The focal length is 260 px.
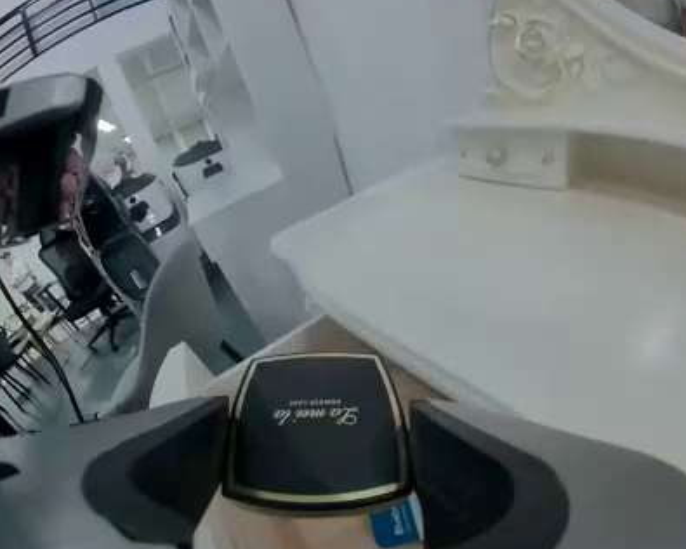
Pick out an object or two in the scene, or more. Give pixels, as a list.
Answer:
- black compact [316, 431]
- blue label [398, 525]

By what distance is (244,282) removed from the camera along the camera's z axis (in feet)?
3.05

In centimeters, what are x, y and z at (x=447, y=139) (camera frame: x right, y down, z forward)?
(24.2, -30.4, 54.4)

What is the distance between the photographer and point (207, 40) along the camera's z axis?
0.72 m

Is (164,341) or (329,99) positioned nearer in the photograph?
(164,341)

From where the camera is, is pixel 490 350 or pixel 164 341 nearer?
pixel 490 350

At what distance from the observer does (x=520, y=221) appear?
26.0 centimetres

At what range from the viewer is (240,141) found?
1225 millimetres

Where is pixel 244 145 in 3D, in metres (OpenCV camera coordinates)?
(-0.513, -0.686, 1.233)

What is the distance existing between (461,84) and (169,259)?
660 mm

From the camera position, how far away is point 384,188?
459mm

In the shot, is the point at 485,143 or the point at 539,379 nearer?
the point at 539,379

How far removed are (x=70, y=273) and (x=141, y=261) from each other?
44.06 inches

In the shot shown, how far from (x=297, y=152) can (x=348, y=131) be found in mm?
189

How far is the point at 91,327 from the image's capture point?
189.6 centimetres

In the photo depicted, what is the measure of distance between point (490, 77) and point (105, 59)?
118.05 inches

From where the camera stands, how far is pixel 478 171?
35.4 centimetres

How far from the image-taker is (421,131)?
0.59 metres
